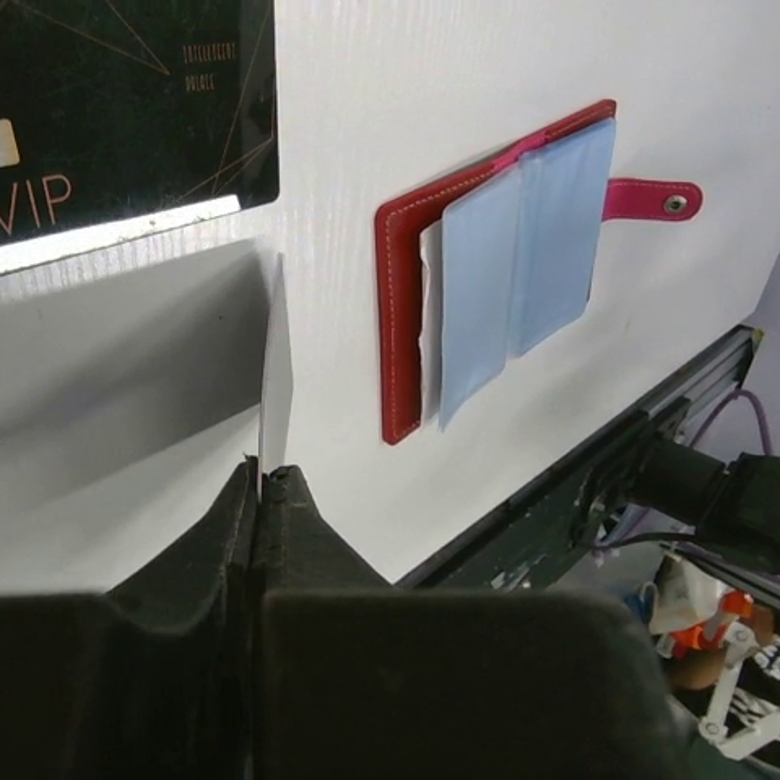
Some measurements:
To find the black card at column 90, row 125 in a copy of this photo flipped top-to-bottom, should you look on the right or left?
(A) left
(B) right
(A)
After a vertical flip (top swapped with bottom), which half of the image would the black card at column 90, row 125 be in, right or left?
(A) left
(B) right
(A)
